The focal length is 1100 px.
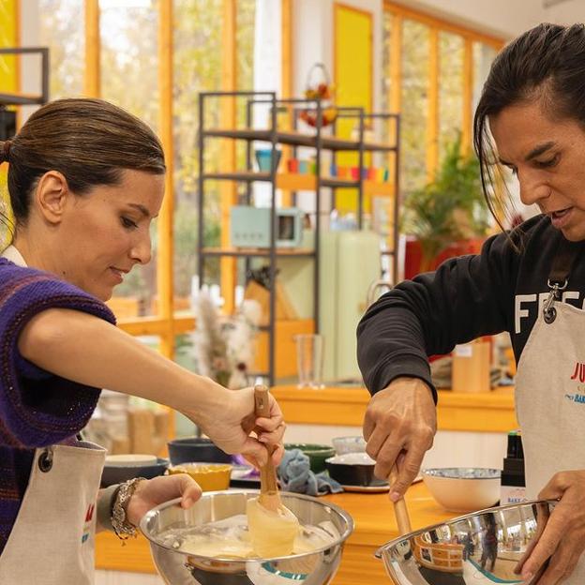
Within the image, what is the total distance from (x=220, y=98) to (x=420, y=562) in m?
6.76

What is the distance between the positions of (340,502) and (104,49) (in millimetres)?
4873

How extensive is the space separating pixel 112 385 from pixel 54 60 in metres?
5.61

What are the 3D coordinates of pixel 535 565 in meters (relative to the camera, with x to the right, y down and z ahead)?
(0.36, 0.40, 1.61)

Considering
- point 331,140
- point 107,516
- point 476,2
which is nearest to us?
point 107,516

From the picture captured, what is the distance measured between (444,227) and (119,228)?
692cm

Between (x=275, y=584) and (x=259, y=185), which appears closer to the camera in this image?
(x=275, y=584)

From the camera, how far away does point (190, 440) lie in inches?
118

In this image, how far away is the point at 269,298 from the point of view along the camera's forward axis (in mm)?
6852

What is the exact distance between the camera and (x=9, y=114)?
14.2 ft

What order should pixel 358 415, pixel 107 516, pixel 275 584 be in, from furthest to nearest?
pixel 358 415
pixel 107 516
pixel 275 584

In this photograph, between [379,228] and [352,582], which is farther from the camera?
[379,228]

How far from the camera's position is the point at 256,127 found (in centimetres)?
817

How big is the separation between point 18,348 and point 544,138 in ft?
3.18

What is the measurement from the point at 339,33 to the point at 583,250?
7394 mm

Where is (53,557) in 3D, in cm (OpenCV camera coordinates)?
(-34, 38, 158)

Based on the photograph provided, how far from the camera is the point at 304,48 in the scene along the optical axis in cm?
879

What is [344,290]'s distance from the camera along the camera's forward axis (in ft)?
24.1

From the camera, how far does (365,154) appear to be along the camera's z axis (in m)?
9.34

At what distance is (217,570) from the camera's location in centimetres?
144

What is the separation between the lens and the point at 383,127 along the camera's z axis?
10336 millimetres

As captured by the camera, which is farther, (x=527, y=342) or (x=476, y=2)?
(x=476, y=2)

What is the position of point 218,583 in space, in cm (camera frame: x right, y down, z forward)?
(-10, 38, 144)
